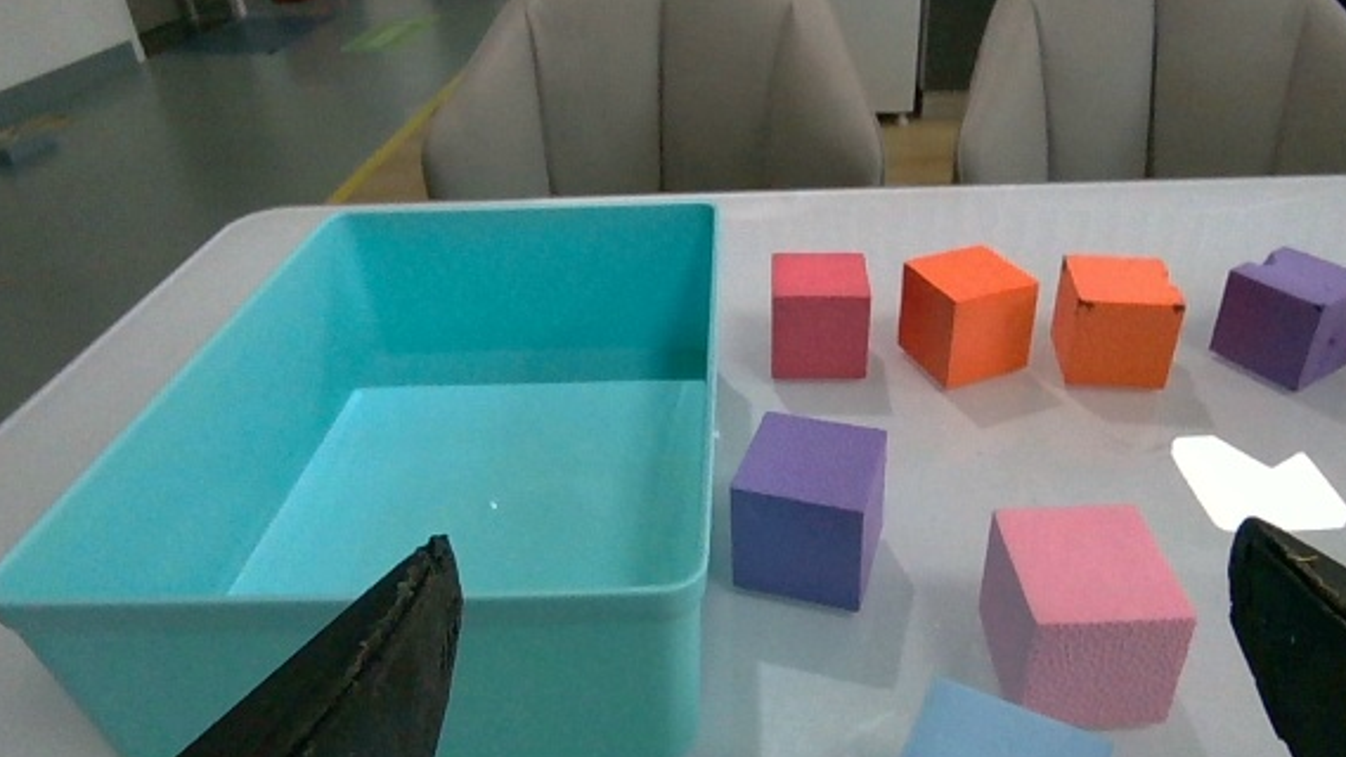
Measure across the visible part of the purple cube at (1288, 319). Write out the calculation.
Actual size ≈ 8.1 cm
Opposite edges: (1269, 379), (1310, 256)
Size in pixels = √((1310 − 1269)² + (379 − 256)²) = 130 px
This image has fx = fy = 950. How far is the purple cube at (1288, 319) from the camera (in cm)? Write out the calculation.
Distance = focal length × actual size ÷ size in pixels = 950 × 8.1 ÷ 130 = 59.2 cm
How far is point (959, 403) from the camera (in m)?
0.57
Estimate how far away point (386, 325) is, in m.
0.61
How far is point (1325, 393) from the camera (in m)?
0.56
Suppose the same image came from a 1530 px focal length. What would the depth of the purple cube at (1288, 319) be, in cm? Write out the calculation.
Distance = focal length × actual size ÷ size in pixels = 1530 × 8.1 ÷ 130 = 95.3 cm
